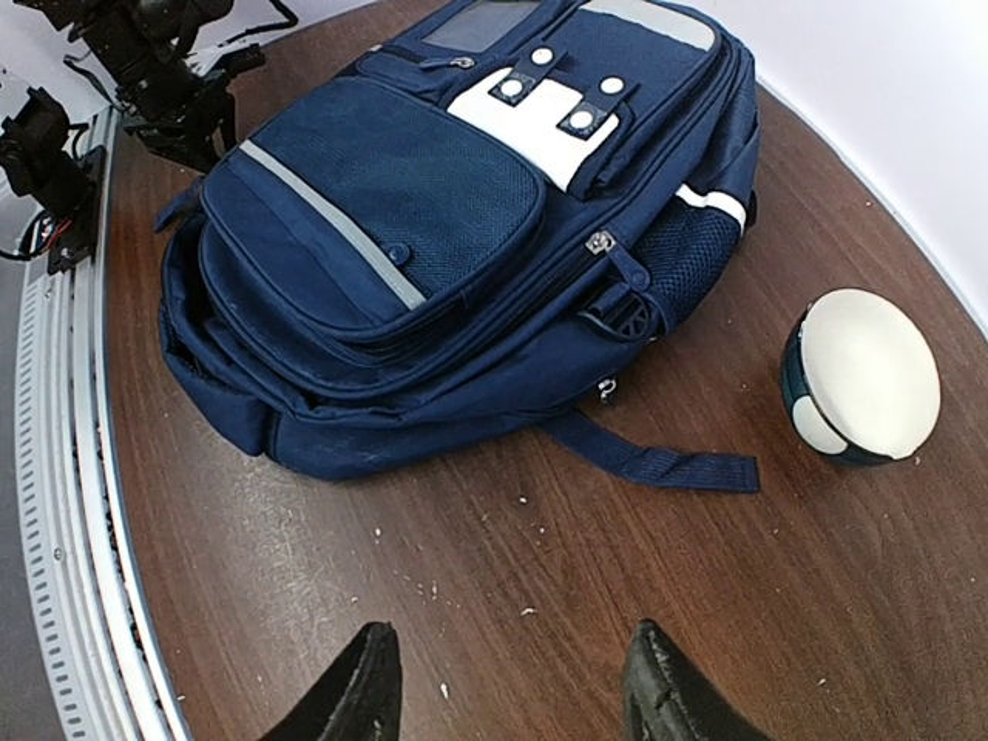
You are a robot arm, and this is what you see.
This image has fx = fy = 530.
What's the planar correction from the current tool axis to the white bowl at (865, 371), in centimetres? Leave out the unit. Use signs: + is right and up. [22.6, -2.6]
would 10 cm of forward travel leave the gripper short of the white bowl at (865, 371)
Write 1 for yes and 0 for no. 1
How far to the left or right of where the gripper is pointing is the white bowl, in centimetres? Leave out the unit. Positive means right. 22.6
